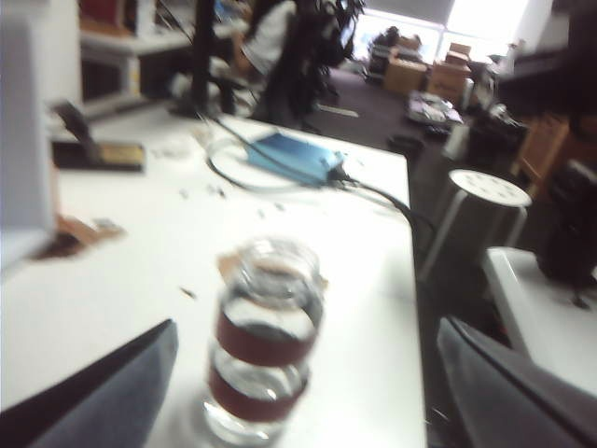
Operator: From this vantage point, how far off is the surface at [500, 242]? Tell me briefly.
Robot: Roughly 219.4 centimeters from the viewpoint.
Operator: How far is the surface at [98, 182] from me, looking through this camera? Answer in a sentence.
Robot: It's roughly 54.4 centimeters from the lens.
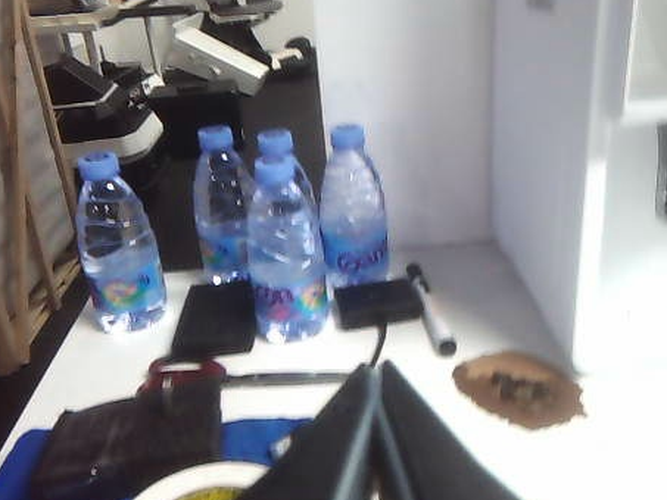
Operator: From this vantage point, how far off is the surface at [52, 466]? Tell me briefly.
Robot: Roughly 43.6 centimeters from the viewpoint.
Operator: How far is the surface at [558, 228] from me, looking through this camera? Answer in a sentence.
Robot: It's roughly 50.7 centimeters from the lens.
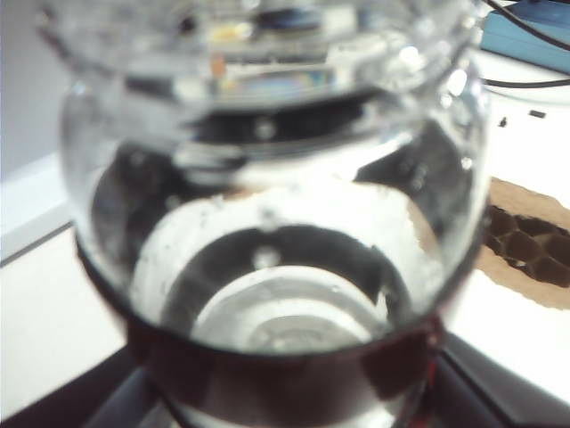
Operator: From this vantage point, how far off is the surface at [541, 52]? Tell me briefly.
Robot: Roughly 46.7 centimeters from the viewpoint.
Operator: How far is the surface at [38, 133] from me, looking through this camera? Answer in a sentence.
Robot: It's roughly 24.4 centimeters from the lens.
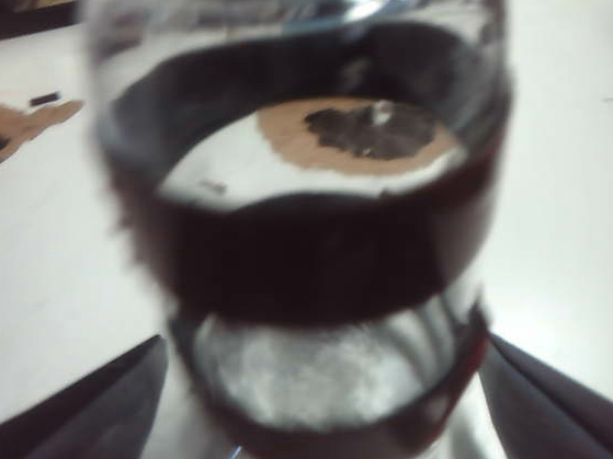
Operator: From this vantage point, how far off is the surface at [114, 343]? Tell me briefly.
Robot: Roughly 17.7 centimeters from the viewpoint.
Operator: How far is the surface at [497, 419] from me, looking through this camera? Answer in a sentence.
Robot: It's roughly 10.1 centimeters from the lens.
